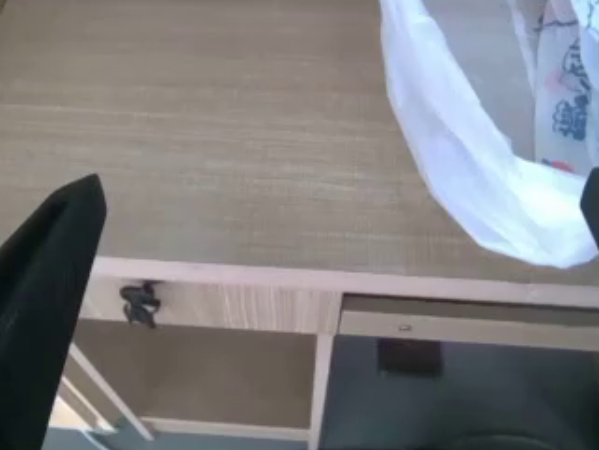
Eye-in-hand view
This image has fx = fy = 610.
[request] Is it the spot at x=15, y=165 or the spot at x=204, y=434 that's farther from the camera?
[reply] spot at x=204, y=434
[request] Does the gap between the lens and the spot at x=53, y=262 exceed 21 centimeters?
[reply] No.
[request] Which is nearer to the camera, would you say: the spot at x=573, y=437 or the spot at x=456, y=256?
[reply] spot at x=456, y=256
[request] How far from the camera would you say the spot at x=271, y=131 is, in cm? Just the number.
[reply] 46.6
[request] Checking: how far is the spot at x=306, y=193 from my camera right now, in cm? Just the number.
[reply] 43.5
